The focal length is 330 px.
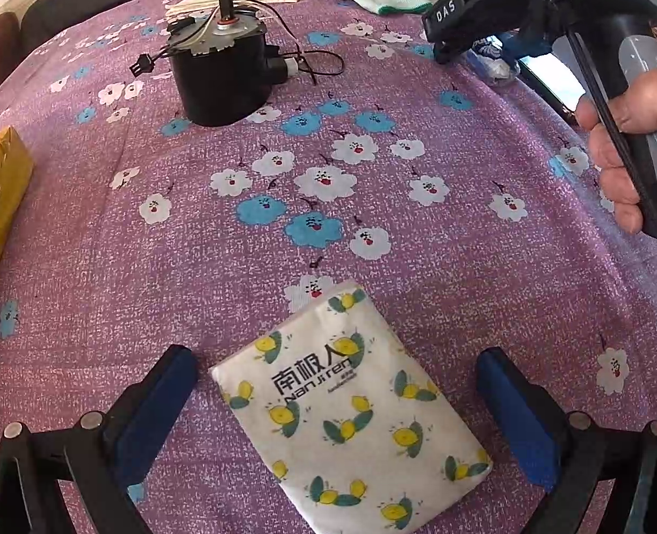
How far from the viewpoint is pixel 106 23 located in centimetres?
34.2

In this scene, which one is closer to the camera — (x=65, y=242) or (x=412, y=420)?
(x=412, y=420)

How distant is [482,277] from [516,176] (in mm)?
72

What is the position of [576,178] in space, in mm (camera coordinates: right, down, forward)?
(153, -53, 156)

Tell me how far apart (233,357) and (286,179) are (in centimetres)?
9.3

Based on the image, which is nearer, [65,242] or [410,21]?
[65,242]

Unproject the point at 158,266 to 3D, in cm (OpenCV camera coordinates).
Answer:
(-7.5, 0.0, 13.2)

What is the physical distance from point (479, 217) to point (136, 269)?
0.160m

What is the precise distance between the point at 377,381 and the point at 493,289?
0.071 metres

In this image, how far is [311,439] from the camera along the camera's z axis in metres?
0.079

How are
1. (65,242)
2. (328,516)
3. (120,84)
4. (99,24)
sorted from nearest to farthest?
(328,516) < (65,242) < (120,84) < (99,24)

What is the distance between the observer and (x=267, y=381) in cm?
8.7

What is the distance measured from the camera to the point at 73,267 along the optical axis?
0.132 meters

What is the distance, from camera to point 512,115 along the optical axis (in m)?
0.178

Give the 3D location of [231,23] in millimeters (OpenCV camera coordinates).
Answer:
(-56, -135, 141)

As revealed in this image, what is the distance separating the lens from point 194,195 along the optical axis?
15.0 centimetres

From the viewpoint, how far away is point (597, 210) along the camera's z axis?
0.145m

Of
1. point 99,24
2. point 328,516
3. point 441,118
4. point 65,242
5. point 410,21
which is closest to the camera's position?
point 328,516

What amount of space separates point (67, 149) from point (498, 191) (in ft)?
0.942

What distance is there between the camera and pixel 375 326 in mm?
95

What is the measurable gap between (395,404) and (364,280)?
56 mm

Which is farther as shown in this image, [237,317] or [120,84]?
[120,84]

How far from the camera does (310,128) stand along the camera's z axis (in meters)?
0.172
